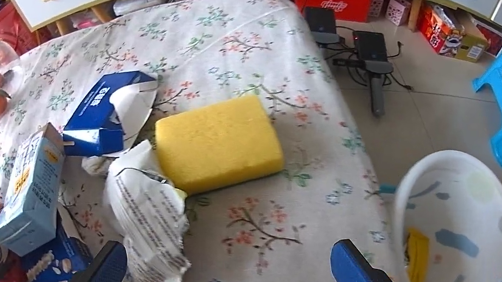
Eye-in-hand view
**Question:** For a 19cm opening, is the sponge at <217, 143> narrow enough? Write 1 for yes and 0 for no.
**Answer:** 1

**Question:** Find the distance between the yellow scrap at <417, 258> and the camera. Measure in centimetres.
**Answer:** approx. 28.8cm

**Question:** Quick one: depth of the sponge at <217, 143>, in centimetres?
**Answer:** approx. 18.2cm

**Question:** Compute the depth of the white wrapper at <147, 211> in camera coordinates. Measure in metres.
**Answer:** approx. 0.162m

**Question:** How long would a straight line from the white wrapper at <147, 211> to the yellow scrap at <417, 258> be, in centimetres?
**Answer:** approx. 35.9cm

